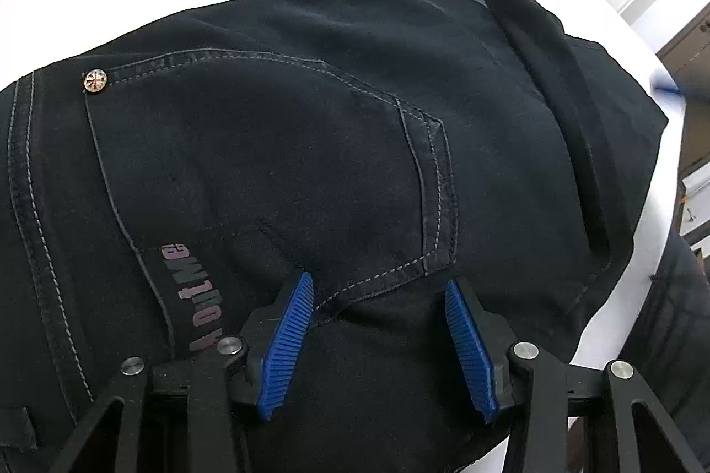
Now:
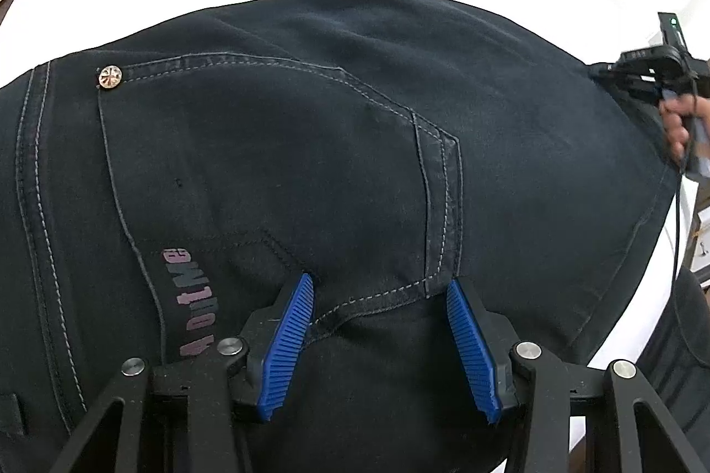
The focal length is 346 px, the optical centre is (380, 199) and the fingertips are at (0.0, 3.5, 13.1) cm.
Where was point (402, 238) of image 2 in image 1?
[398, 215]
